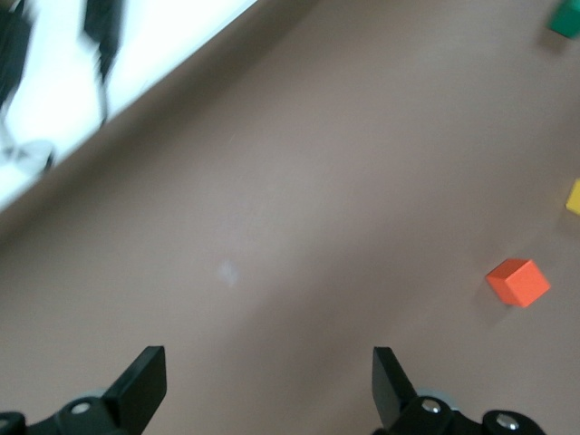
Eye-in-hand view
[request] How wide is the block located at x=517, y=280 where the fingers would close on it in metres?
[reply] approx. 0.065 m
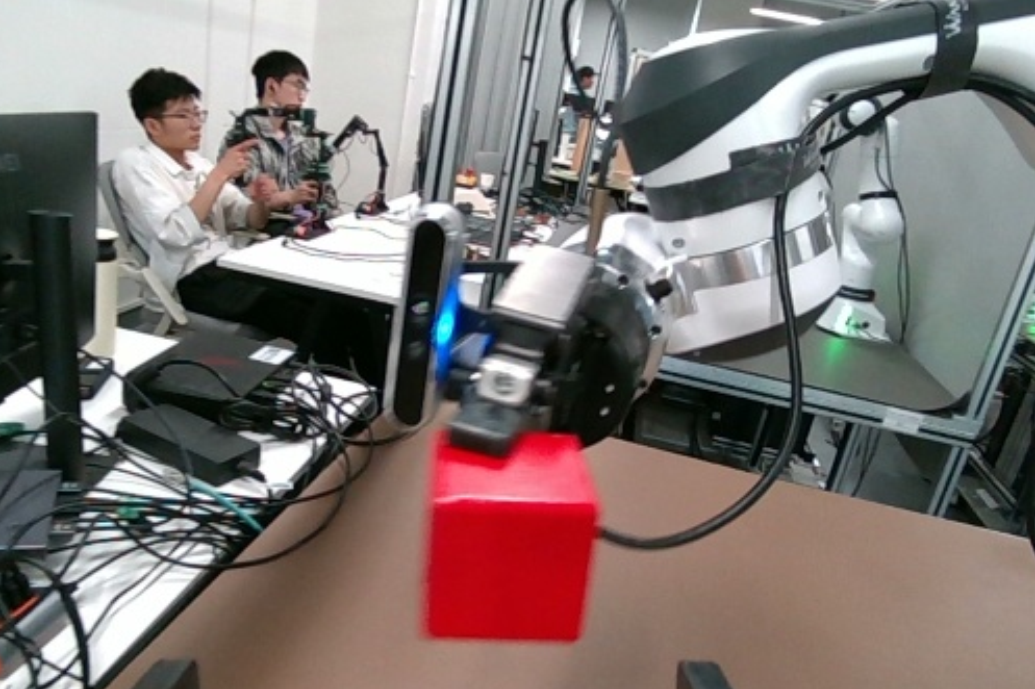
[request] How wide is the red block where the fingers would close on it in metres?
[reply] approx. 0.070 m
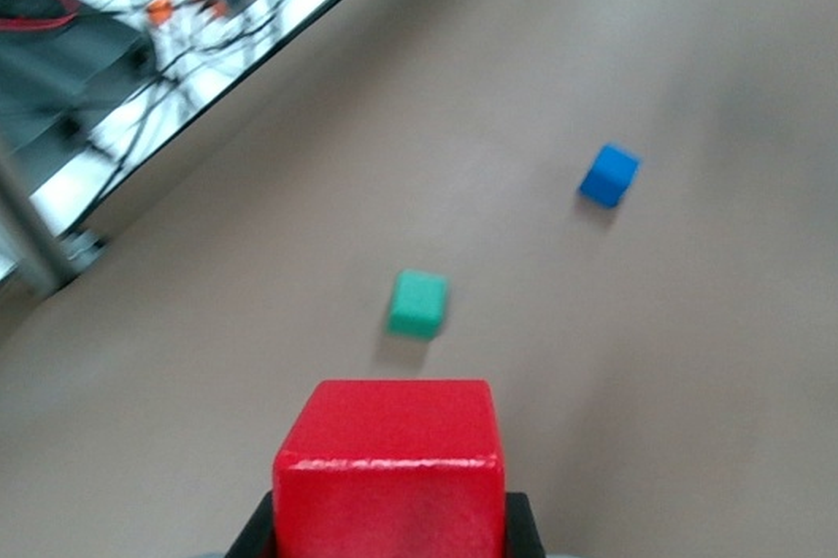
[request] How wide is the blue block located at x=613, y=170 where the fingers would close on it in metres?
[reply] approx. 0.048 m
